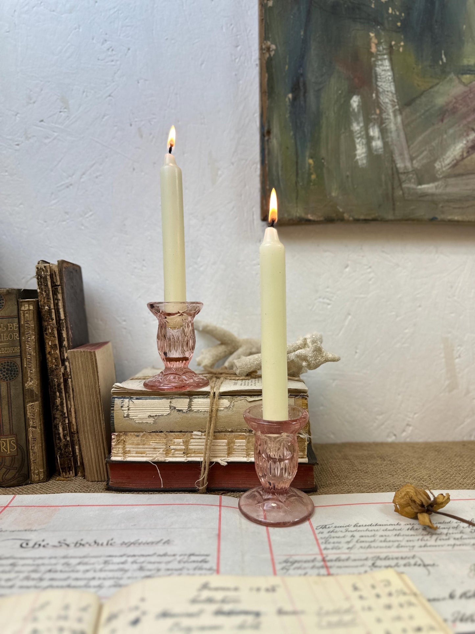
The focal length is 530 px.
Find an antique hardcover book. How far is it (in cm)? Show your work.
Location: (70, 336)
Opposite edges: (64, 260), (78, 475)
Size in the image = sqrt((78 - 64)^2 + (475 - 260)^2) = 215 px
True size ≈ 22.3 cm
Depth = focal length * true size / size in the image = 530 * 22.3 / 215 = 55.0 cm
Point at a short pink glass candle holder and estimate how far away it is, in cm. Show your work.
Location: (275, 471)
Opposite edges: (260, 405), (276, 525)
Size in the image = sqrt((276 - 260)^2 + (525 - 405)^2) = 121 px
True size ≈ 10.3 cm
Depth = focal length * true size / size in the image = 530 * 10.3 / 121 = 45.1 cm
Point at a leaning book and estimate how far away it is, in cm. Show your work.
Location: (35, 392)
Opposite edges: (28, 300), (42, 481)
Size in the image = sqrt((42 - 28)^2 + (481 - 300)^2) = 182 px
True size ≈ 18.3 cm
Depth = focal length * true size / size in the image = 530 * 18.3 / 182 = 53.3 cm
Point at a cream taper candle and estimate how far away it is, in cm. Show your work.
Location: (274, 322)
Opposite edges: (272, 190), (274, 419)
Size in the image = sqrt((274 - 272)^2 + (419 - 190)^2) = 229 px
True size ≈ 18.6 cm
Depth = focal length * true size / size in the image = 530 * 18.6 / 229 = 43.0 cm
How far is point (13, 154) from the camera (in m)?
0.638
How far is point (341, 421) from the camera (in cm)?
66.0
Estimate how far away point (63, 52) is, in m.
0.634
